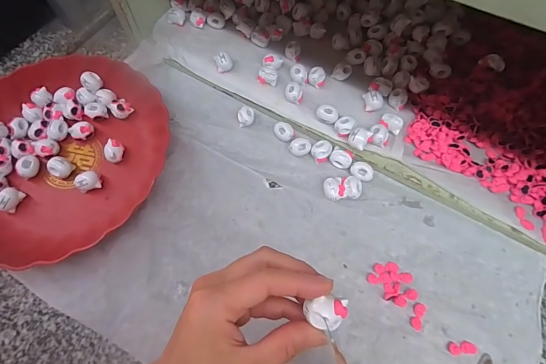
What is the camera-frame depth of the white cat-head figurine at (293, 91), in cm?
39.4
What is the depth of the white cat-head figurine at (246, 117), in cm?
40.0
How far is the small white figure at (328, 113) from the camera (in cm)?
38.3
